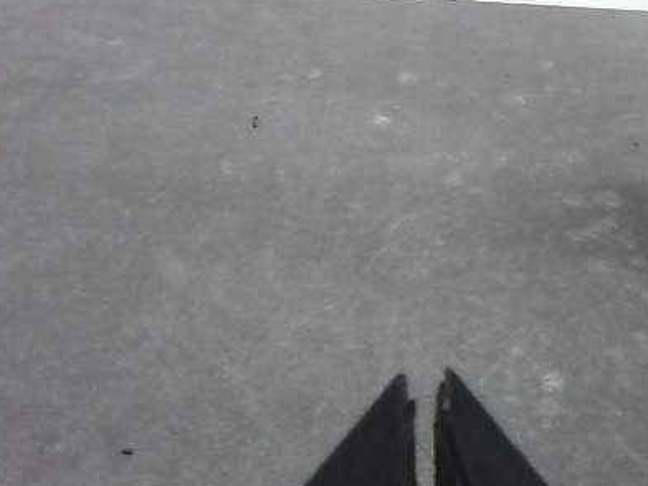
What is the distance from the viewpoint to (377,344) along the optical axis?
0.998 ft

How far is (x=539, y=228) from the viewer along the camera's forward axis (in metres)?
0.37

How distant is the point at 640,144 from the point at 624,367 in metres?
0.21

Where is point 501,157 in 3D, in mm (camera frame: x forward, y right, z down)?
(438, 106, -51)

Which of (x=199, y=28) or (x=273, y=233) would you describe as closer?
(x=273, y=233)

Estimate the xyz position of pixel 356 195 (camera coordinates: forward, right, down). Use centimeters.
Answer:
(40.0, 1.7, -2.5)

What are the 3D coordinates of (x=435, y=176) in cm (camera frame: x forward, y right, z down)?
(42.0, 6.3, -3.8)

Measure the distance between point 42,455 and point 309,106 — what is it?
0.29 meters

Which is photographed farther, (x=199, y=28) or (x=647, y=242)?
(x=199, y=28)

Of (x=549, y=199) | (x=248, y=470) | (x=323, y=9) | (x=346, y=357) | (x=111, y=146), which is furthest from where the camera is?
(x=323, y=9)

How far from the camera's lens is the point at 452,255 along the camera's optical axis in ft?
1.17

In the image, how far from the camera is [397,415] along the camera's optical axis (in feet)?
0.35

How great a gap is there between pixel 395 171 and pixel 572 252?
0.11 metres

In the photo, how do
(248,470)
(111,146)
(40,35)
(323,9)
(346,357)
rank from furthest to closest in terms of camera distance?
1. (323,9)
2. (40,35)
3. (111,146)
4. (346,357)
5. (248,470)

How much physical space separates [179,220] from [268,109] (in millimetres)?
134

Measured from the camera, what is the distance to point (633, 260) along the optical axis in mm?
350

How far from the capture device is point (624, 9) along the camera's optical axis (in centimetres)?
67.8

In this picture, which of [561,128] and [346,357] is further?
[561,128]

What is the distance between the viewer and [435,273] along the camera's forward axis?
0.34 metres

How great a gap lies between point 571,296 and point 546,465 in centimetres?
9.8

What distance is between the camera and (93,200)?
1.300 feet

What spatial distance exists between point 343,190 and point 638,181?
0.17 metres

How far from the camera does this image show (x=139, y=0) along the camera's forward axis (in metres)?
0.67
